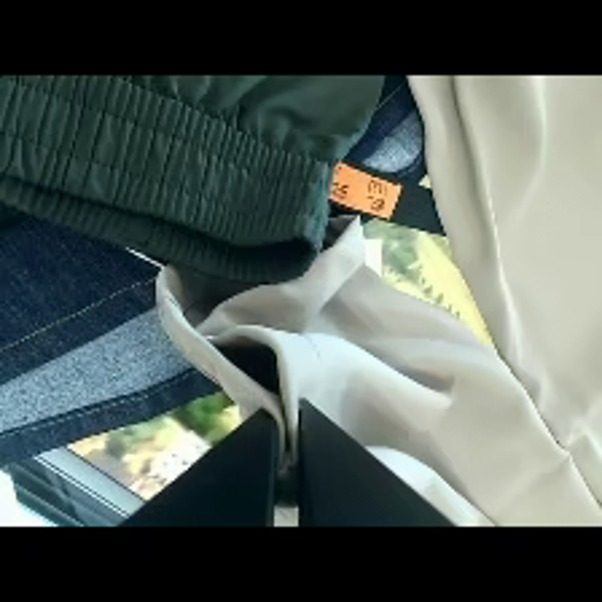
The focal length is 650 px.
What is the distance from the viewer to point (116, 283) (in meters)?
0.287

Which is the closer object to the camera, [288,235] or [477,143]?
[288,235]

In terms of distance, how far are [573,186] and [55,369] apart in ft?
0.975

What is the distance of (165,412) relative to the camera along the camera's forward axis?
307mm

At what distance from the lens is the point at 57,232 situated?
273 mm

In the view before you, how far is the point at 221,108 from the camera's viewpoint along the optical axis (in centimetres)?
24.7

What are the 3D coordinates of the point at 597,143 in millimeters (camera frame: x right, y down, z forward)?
(182, -96, 370)

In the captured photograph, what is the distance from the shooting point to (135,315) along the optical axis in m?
0.293

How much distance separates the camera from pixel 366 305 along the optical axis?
0.321 m

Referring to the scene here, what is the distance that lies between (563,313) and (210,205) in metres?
0.245

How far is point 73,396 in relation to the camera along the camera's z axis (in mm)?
290

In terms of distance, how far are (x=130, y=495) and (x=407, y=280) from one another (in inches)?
7.05

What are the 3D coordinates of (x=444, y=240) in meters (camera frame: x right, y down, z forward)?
(0.089, -0.038, 0.351)

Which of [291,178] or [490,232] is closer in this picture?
[291,178]

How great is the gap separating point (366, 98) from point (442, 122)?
6.0cm

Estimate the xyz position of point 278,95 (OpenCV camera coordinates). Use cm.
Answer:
(-0.1, -8.9, 26.7)

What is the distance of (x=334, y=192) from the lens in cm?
29.9

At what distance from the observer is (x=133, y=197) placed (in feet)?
0.750

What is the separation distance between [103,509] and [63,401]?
0.208 ft

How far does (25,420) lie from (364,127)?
19.8 centimetres
